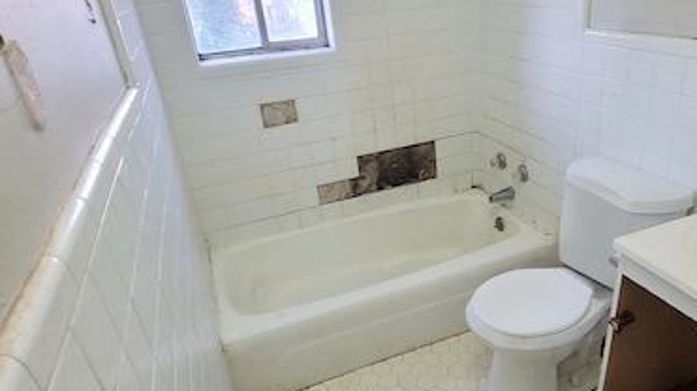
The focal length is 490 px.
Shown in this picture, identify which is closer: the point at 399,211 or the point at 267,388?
the point at 267,388

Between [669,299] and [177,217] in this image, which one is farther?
[177,217]

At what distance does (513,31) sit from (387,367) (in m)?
1.54

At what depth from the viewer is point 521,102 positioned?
7.12 ft

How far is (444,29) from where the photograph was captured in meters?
2.36

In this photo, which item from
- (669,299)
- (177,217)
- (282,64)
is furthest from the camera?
(282,64)

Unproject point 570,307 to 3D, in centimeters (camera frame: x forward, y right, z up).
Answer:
(157, 75, -38)

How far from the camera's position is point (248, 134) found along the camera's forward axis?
2297 mm

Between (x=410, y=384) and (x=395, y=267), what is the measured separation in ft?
2.56

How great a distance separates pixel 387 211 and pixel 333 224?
29 centimetres

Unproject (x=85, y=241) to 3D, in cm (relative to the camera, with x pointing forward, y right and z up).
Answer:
(59, -28, -5)

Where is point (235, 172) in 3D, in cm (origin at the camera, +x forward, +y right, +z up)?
(233, -49, 10)

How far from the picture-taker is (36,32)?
663mm

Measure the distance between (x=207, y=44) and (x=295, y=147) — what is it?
1.85ft

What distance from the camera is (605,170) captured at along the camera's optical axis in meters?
1.60

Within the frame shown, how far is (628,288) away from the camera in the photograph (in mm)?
1247

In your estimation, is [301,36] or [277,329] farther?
[301,36]

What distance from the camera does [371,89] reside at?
2380 mm

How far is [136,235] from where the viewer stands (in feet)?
2.82

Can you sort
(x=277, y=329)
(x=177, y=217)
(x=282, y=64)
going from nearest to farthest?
1. (x=177, y=217)
2. (x=277, y=329)
3. (x=282, y=64)

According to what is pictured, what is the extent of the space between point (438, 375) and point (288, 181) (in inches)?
44.2

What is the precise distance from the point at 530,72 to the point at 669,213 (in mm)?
910

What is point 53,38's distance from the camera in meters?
0.73
